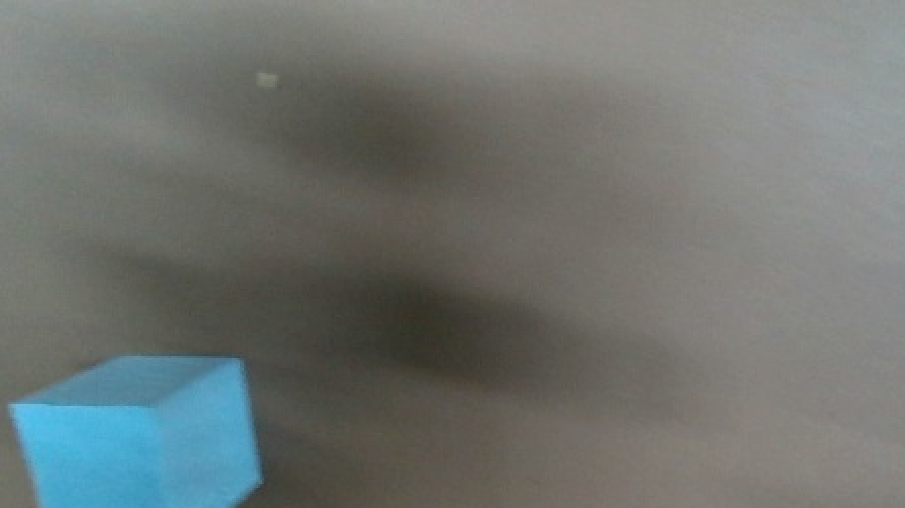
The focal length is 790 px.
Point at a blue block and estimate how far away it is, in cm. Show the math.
Pixel: (141, 446)
Edges: (30, 476), (254, 435)
Apparent size = sqrt((254 - 30)^2 + (476 - 435)^2) = 228 px
Actual size: about 8.4 cm
Distance from the camera = focal length * actual size / apparent size = 790 * 8.4 / 228 = 29.1 cm
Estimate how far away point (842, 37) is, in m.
0.264
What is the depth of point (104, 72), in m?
0.310
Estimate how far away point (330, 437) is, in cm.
34.0
